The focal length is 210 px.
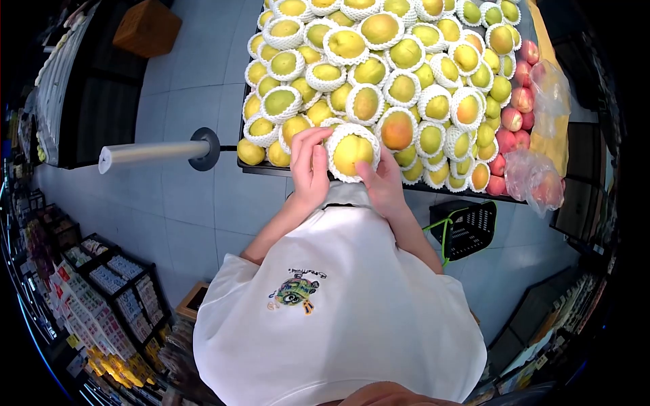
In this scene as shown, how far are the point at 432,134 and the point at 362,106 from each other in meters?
0.17

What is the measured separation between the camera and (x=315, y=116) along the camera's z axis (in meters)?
0.46

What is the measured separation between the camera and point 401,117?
383 millimetres

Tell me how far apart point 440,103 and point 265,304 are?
1.596 ft

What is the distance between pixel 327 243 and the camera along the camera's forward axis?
1.160 feet

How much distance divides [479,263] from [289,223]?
2.18 m

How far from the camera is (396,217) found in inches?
13.90

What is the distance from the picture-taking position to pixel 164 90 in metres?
1.36

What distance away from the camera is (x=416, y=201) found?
131.4cm

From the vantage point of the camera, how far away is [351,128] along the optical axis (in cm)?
30.6

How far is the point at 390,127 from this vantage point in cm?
38.9

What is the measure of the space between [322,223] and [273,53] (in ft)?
1.34

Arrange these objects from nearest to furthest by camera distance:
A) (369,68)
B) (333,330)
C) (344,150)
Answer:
1. (333,330)
2. (344,150)
3. (369,68)

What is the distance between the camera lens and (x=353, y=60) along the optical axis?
0.35m

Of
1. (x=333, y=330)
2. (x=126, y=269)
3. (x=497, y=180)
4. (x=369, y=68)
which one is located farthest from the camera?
(x=126, y=269)

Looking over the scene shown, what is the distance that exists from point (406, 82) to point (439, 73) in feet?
0.27

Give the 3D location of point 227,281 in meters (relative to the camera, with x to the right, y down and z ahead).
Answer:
(-0.136, 0.141, 0.282)

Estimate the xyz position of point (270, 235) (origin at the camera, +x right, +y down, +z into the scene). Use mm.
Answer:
(-86, 87, 394)

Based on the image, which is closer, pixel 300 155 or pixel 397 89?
pixel 300 155

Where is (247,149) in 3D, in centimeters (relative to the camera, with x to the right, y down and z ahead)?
(-16.6, -10.4, 48.9)

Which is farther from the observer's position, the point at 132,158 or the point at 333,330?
the point at 132,158

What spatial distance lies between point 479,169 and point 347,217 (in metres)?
0.45
